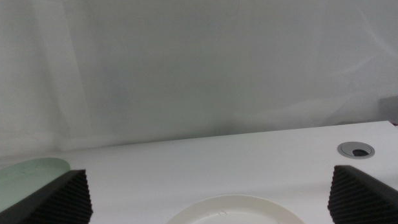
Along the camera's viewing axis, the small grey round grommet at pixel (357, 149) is 19.8 inches out.
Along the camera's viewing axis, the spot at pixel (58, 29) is 21.5 inches out.
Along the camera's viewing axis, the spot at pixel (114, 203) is 17.8 inches out.
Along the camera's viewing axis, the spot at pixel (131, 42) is 22.1 inches out.
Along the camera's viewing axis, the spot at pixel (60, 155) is 25.0 inches out.
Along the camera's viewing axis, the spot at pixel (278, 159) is 20.0 inches out.
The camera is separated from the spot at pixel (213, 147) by 22.7 inches.
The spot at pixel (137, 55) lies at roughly 22.5 inches from the camera.
